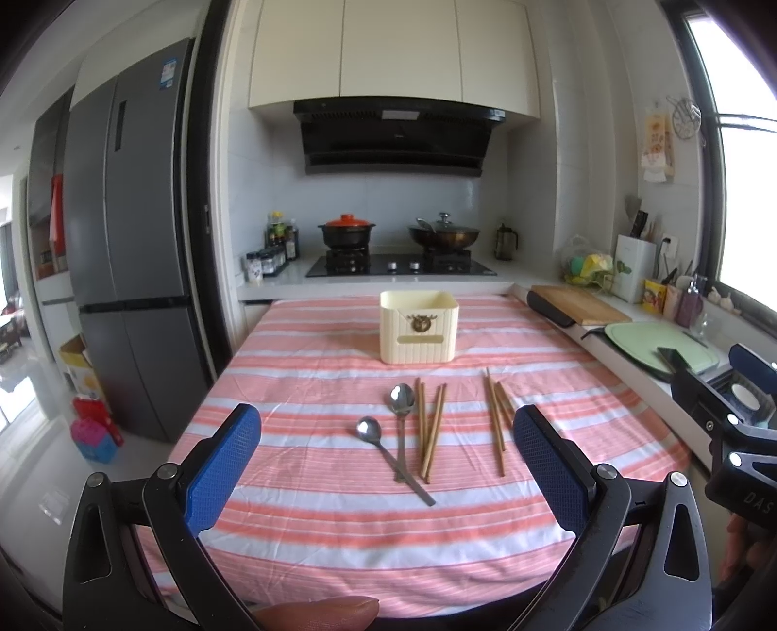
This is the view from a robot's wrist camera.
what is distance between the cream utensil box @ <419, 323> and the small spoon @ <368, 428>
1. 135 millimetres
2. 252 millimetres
2
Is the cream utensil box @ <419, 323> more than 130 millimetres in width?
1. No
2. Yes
2
